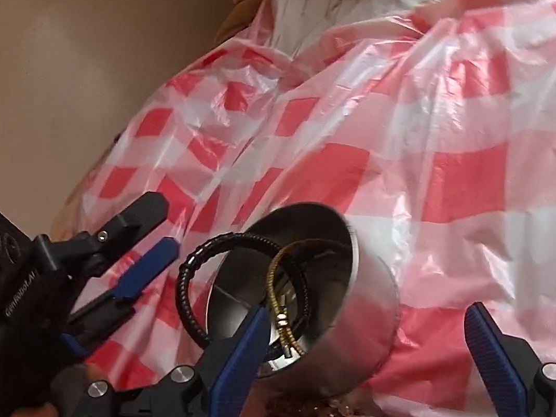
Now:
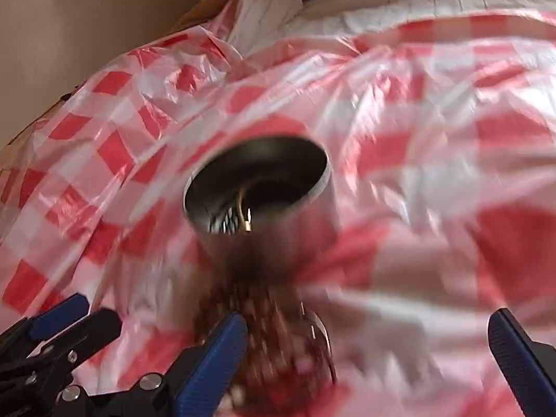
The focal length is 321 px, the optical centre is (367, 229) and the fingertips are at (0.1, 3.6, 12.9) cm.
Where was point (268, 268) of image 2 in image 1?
[337, 376]
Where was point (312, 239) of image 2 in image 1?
[388, 327]
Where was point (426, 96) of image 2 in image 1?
[515, 84]
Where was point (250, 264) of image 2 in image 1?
[314, 374]
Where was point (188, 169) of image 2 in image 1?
[244, 219]
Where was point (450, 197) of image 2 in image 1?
out of view
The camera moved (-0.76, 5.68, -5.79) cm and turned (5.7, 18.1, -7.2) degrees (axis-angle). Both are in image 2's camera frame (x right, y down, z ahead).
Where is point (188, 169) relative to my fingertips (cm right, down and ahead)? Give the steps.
Match in image 1: (244, 219)
Lens distortion: too large to triangulate
Estimated depth ~ 27.9 cm
Right of the camera ~ -17.8 cm
Down from the camera ~ -6.0 cm
From the fingertips = (right, down, depth) - fingertips = (-17.8, -6.0, 27.9) - (0.1, 3.6, 12.9) = (-17.9, -9.6, 15.0) cm
Between the fingers? no
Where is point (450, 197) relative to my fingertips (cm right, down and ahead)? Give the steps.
Match in image 1: out of view, so can't triangulate
Estimated depth ~ 19.6 cm
Right of the camera = (x - centre x) * depth / focal length = (450 - 367) * 19.6 / 321 = 5.1 cm
Down from the camera = (y - centre y) * depth / focal length = (197 - 229) * 19.6 / 321 = -2.0 cm
From the fingertips = (right, down, depth) - fingertips = (5.1, -2.0, 19.6) - (0.1, 3.6, 12.9) = (5.0, -5.6, 6.7) cm
Between the fingers? no
